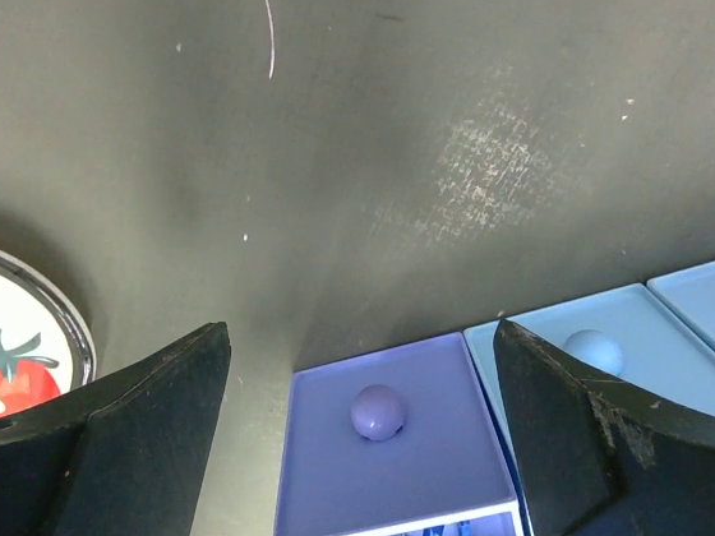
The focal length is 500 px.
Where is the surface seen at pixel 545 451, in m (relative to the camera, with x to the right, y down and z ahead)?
(0.040, 0.039, 0.106)

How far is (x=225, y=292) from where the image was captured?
0.189m

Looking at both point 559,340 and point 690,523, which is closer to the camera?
point 690,523

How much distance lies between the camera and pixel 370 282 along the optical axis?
0.625ft

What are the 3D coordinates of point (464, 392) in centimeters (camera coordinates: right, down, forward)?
(3.8, 4.5, 17.8)

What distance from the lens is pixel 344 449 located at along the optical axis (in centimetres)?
17.1

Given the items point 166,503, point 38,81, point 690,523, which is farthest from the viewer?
point 38,81

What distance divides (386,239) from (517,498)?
0.306ft

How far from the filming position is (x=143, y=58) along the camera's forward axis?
14.5 centimetres

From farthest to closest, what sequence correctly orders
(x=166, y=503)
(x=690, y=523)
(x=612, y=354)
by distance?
1. (x=612, y=354)
2. (x=166, y=503)
3. (x=690, y=523)

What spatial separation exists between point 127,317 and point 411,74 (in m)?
0.137

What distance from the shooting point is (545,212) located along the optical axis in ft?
0.589

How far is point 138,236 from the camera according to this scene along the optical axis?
0.174 m

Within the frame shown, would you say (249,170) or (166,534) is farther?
(249,170)

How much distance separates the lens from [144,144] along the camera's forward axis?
6.24 inches

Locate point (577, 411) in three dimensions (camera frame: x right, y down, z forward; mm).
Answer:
(40, 26, 90)

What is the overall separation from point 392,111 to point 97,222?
0.351 feet

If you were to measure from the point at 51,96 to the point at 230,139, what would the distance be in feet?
0.176

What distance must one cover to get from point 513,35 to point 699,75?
0.064 m

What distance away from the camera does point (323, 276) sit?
0.616 ft

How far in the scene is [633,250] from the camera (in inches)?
7.50

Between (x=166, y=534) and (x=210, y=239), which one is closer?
(x=166, y=534)

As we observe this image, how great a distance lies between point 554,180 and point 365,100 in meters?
0.072
